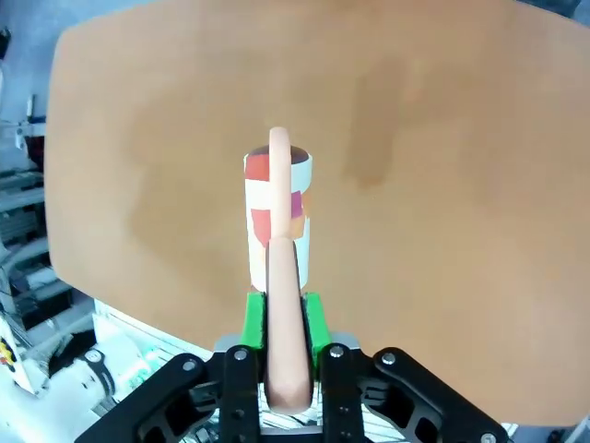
I'd like the distance from the camera to the table at (442, 185).
a. 36 cm
b. 168 cm
c. 77 cm
d. 16 cm

a

closest to cam between the handle at (283, 305) and the spot at pixel (466, 123)?
a. the spot at pixel (466, 123)
b. the handle at (283, 305)

b

Work out how far the spot at pixel (354, 229) is from the camera's viewpoint.
a. 63 cm
b. 41 cm

b

Judging by depth only, is the spot at pixel (354, 277) nearer to the viewer than the spot at pixel (211, 240)?
a. Yes
b. No

a

Give me the depth of the spot at pixel (464, 310).
a. 20 cm
b. 11 cm
c. 38 cm
d. 71 cm

c

What is the distance between the camera and the spot at pixel (398, 141)?
a. 67 cm
b. 36 cm

b

